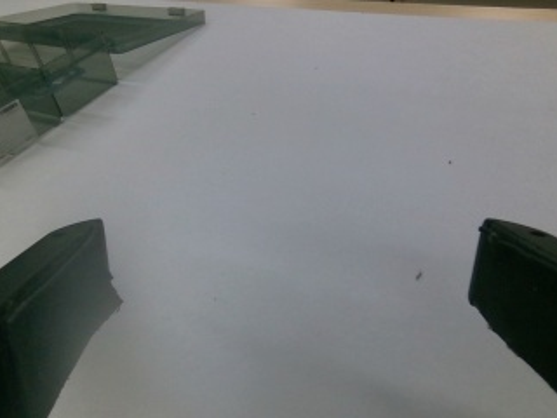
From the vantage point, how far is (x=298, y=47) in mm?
332

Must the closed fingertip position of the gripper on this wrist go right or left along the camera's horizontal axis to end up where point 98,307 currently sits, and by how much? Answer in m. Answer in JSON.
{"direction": "left", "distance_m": 0.043}

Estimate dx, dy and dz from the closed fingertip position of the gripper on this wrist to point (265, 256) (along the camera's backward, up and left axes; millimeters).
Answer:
(-60, -13, 7)

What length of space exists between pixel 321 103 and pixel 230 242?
13.3 centimetres

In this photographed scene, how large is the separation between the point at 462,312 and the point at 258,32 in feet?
1.030

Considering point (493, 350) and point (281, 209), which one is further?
point (281, 209)

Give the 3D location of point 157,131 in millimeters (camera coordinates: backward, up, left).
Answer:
(-252, 53, 83)

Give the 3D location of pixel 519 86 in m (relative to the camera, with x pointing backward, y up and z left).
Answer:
(-0.263, 0.082, -0.161)

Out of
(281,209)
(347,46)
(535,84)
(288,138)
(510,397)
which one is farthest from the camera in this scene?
(347,46)

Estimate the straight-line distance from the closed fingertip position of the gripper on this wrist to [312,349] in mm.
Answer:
54

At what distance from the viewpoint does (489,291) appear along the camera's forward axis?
0.088 m

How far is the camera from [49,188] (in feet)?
0.705

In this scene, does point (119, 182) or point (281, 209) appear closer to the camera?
point (281, 209)

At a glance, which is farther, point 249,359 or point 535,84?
point 535,84

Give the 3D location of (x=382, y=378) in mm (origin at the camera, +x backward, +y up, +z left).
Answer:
(-134, -59, -36)

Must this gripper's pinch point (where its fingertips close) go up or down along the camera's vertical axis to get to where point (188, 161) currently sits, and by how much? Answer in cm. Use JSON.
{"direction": "up", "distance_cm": 3.8}

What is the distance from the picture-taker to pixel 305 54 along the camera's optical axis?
322 millimetres

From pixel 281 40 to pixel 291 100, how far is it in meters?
0.107

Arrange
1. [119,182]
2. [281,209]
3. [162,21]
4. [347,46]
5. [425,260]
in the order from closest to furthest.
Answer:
[425,260]
[281,209]
[119,182]
[347,46]
[162,21]

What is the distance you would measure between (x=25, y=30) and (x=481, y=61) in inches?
15.00

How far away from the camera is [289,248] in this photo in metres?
0.176

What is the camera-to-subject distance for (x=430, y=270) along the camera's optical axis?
164mm

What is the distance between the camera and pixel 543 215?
18.4cm

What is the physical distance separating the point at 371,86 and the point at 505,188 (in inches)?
4.74

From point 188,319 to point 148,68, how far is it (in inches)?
9.94

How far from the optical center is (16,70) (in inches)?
9.93

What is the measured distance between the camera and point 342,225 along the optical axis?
18.5 cm
